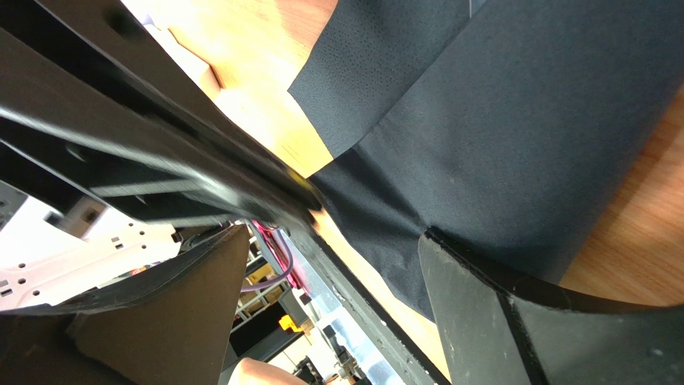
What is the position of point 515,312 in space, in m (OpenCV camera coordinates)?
(0.038, 0.025, 0.072)

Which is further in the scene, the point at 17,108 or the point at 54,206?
the point at 54,206

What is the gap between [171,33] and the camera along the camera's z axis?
46.5cm

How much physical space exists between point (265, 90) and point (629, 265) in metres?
0.226

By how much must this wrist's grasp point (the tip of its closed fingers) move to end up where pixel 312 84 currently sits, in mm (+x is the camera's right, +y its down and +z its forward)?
(-12, -71, 25)

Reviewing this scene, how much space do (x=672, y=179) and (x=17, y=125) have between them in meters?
0.163

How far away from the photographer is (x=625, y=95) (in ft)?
0.206

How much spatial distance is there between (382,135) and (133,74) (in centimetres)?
8.7

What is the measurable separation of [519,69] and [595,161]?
0.085ft

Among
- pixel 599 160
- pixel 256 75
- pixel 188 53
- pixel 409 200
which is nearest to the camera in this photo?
pixel 599 160

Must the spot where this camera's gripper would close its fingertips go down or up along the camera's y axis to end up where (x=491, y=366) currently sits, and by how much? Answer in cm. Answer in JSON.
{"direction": "down", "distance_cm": 2.6}

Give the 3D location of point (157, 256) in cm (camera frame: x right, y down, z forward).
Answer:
(-23.3, 8.5, 44.3)

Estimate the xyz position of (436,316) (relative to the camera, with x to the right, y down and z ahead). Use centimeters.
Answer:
(3.9, 4.9, 13.5)

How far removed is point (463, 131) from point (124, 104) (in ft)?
0.333

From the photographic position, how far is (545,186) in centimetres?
8.7

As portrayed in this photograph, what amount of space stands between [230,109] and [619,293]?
15.89 inches

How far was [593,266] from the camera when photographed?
9.1 centimetres

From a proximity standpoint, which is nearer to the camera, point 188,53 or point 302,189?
point 302,189

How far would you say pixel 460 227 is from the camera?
12.1 centimetres

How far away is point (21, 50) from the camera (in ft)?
0.286

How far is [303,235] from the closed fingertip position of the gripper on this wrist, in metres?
0.313

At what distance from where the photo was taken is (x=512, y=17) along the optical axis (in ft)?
0.236

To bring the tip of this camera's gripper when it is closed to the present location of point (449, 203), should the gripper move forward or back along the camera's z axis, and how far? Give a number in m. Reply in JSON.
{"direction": "back", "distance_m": 0.030}

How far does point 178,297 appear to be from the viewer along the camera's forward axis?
85 millimetres

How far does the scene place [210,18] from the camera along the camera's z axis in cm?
26.6

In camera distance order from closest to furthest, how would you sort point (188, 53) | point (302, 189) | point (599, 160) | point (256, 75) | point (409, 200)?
point (599, 160), point (302, 189), point (409, 200), point (256, 75), point (188, 53)

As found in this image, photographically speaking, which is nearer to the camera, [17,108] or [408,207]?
[17,108]
